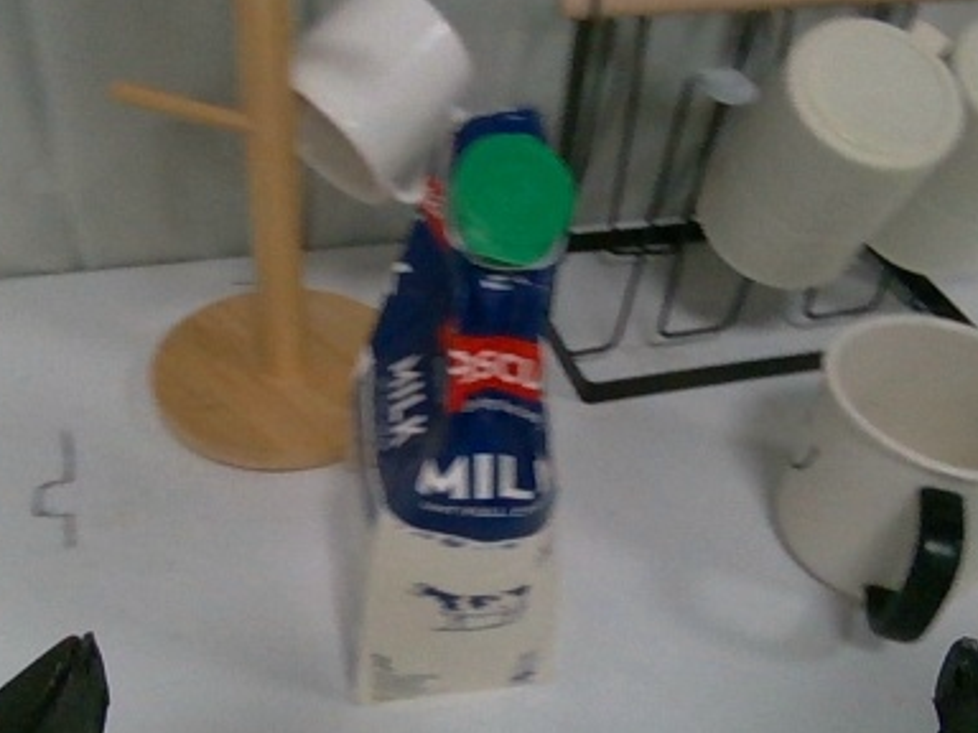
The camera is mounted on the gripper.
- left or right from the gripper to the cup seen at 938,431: right
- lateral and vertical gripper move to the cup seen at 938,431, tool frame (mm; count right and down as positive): [219, 148]
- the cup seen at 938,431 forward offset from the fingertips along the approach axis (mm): 299
